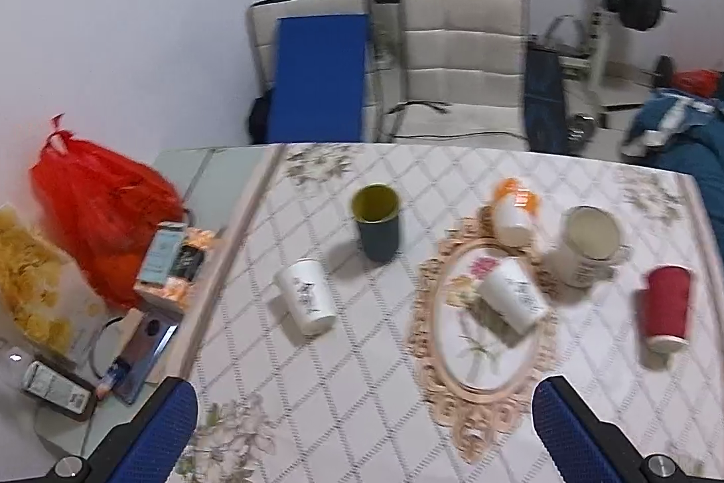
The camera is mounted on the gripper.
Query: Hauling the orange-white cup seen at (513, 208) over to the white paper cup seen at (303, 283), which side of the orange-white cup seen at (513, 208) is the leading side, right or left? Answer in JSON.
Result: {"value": "left"}
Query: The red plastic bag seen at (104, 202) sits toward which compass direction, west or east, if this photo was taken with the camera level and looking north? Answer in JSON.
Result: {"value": "west"}
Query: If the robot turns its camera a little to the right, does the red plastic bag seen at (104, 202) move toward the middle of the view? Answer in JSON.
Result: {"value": "no"}
